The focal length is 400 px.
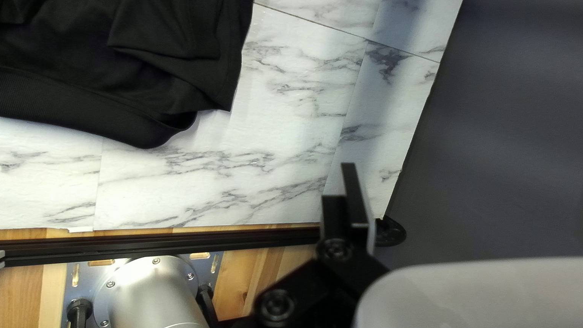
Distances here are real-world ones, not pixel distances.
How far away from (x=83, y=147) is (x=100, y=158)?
20mm

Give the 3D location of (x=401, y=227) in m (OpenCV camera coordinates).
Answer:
(0.196, 0.113, 0.704)

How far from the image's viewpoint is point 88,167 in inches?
16.51

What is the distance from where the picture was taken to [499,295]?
0.069 metres

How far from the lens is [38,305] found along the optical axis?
452mm

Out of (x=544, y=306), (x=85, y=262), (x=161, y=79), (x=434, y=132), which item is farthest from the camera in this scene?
(x=434, y=132)

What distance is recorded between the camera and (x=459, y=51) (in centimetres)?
61.8

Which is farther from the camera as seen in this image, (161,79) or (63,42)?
(161,79)

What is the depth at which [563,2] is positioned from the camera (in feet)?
1.645

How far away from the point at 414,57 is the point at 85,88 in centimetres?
44.0

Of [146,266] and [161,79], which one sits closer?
[161,79]

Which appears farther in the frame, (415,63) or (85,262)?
(415,63)

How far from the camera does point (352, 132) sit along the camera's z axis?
587mm

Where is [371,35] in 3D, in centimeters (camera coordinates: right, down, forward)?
(10.7, -17.3, 53.6)

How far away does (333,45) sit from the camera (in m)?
0.512

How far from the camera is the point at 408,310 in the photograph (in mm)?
68

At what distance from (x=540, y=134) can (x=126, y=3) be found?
0.510 m

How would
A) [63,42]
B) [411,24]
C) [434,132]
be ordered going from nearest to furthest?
[63,42], [411,24], [434,132]

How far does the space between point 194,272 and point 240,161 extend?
16.0 centimetres

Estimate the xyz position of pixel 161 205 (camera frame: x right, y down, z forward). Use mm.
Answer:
(-153, 49, 476)

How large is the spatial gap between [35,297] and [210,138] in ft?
0.846

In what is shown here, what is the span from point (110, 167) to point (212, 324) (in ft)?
0.650

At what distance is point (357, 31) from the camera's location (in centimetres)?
52.4
